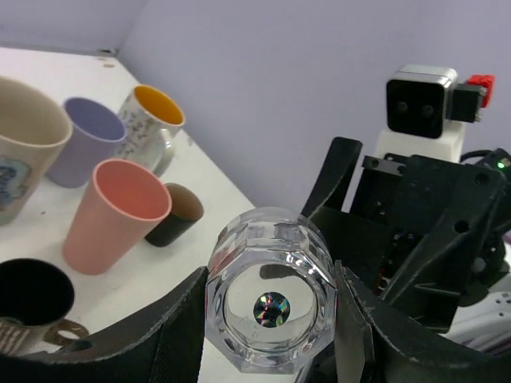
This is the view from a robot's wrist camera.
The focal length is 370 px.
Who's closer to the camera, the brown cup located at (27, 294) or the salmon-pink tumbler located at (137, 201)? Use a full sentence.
Between the brown cup located at (27, 294) and the salmon-pink tumbler located at (137, 201), the lens is nearest to the brown cup.
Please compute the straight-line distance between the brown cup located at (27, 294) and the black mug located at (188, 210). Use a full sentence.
The segment joining the brown cup located at (27, 294) and the black mug located at (188, 210) has a length of 24.7cm.
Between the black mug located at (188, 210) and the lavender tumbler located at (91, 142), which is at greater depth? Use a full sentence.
Of the black mug located at (188, 210) and the lavender tumbler located at (91, 142), the one sitting further away is the black mug.
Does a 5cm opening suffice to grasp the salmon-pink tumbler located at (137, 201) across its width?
no
